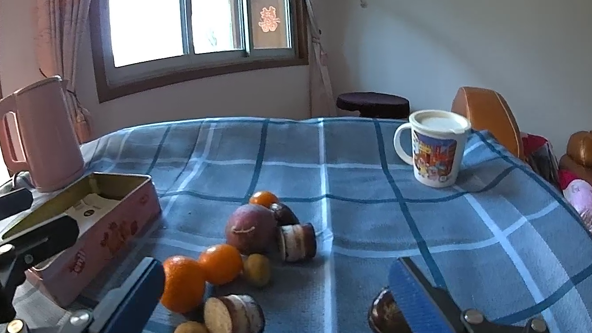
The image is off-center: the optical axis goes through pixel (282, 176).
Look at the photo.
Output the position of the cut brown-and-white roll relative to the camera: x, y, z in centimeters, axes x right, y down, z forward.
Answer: (2.0, 5.3, 23.6)
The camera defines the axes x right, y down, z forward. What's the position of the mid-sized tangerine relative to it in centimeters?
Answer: (-4.5, 6.8, 21.7)
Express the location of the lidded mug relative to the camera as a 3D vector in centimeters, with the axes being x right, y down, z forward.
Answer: (22.3, -4.7, 32.4)
